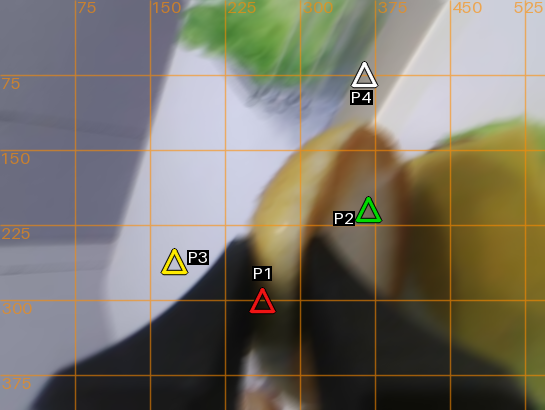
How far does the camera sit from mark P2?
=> approximately 14.4 centimeters
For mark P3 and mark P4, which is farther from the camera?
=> mark P3
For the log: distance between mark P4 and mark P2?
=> approximately 12.1 centimeters
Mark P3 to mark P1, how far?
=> approximately 41.8 centimeters
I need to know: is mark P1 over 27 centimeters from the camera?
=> no
